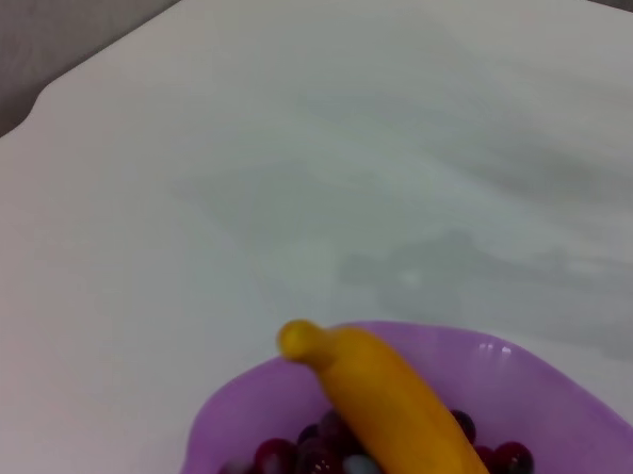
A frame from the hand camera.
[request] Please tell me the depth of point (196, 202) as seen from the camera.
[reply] ~427mm
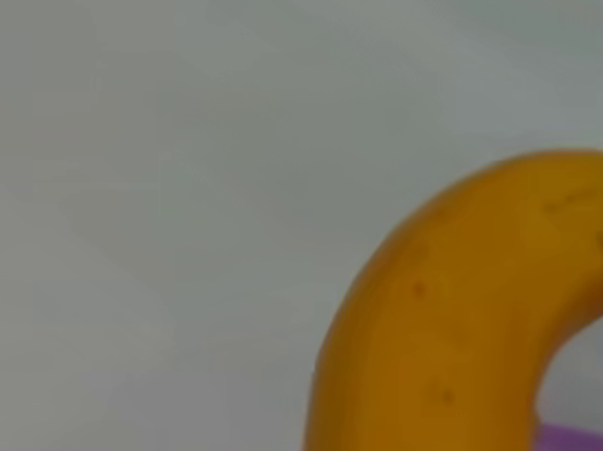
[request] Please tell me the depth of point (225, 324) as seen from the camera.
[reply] ~435mm
